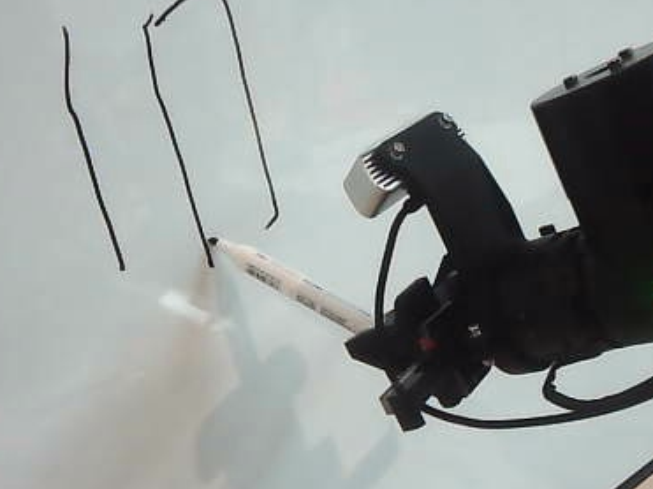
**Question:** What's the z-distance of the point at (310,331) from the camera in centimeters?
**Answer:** 53.1

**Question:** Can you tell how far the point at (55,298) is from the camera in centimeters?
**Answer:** 43.8

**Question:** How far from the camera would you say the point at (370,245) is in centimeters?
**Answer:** 54.9

